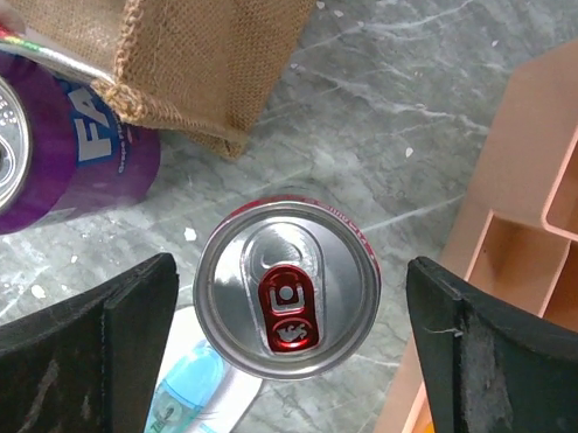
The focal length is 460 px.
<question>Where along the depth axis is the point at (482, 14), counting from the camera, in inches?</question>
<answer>9.5 in</answer>
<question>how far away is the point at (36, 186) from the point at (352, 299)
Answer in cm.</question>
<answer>10.8 cm</answer>
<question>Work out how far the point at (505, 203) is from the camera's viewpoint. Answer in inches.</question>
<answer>8.0 in</answer>
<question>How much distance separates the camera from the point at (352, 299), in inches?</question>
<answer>5.0 in</answer>
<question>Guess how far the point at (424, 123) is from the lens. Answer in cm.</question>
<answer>25.0 cm</answer>
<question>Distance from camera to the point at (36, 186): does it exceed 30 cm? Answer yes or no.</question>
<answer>no</answer>
